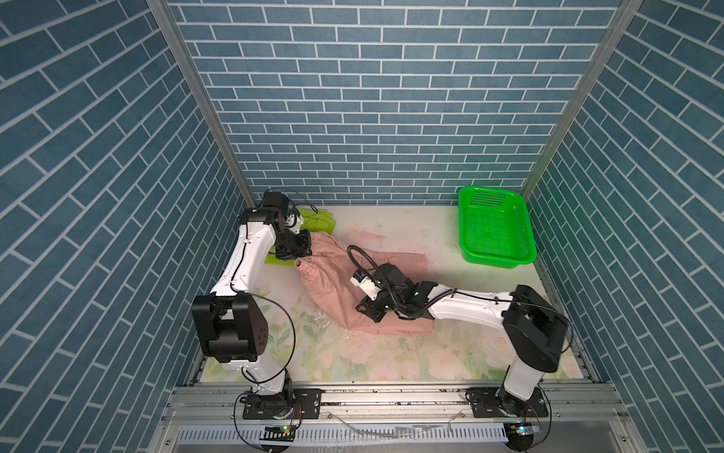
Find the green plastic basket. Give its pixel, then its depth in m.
(496, 225), 1.182 m
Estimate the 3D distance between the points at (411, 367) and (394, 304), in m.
0.28
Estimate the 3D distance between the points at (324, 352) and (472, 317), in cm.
49.8
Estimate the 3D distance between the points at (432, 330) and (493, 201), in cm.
65.5
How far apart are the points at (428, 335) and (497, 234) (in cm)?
53.0
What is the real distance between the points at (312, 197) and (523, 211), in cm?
90.2
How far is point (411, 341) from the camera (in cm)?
86.5
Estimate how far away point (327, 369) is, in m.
0.81
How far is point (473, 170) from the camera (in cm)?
114.1
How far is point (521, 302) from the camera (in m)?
0.53
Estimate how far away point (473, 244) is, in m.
1.11
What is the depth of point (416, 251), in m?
1.09
